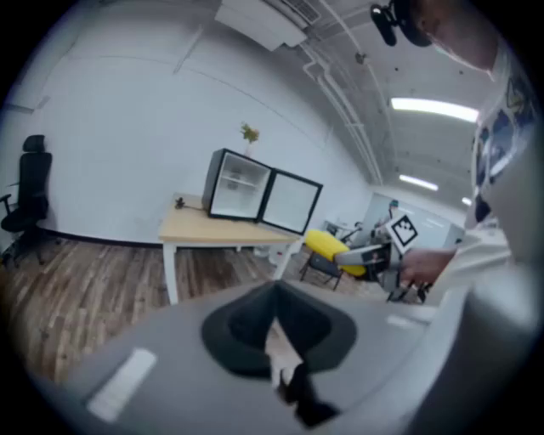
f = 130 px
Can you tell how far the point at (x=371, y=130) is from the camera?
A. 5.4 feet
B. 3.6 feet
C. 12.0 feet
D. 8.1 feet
D

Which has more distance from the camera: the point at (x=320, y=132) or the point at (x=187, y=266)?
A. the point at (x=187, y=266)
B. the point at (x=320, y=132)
B

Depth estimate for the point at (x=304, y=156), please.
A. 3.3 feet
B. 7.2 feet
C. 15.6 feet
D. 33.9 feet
B

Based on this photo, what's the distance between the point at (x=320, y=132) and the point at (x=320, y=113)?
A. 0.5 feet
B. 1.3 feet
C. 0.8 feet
B

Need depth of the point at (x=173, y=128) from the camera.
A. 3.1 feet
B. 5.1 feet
A

